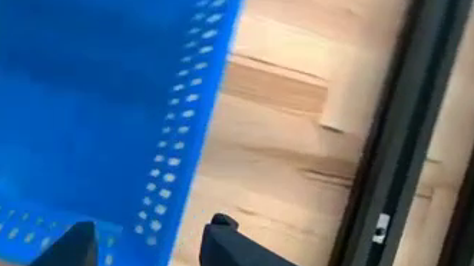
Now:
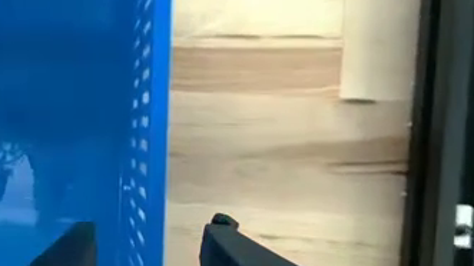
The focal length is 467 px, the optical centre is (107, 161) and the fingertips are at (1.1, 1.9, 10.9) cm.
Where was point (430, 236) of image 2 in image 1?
[357, 234]
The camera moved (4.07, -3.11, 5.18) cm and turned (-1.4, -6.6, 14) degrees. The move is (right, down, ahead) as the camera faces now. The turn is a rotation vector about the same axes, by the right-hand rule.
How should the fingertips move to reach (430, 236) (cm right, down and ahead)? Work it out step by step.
In image 1: (357, 234)
Lens distortion: small
Without the rotation = (357, 234) rotated by (1.4, 6.6, -14) degrees = (440, 154)
Parallax in y = 154 - 236 = -82 px
Pixels from centre = 154 - 161 = -7 px
Depth = (focal length * move down - pixels from centre * move ahead) / parallax = (467 * (-3.11) - (-7) * 5.18) / (-82) = (-1452.37 - (-36.26)) / (-82) = -1416.11 / (-82) = 17.3 cm
Right of the camera = (x - centre x) * depth / focal length = (430 - 107) * 17.3 / 467 = 12.0 cm
Down from the camera = (y - centre y) * depth / focal length = (236 - 161) * 17.3 / 467 = 2.8 cm
Offset = (right, down, depth) - fingertips = (12.0, 2.8, 17.3) - (1.1, 1.9, 10.9) = (10.9, 0.9, 6.4) cm
If I closed now, would that point be between the fingertips? no
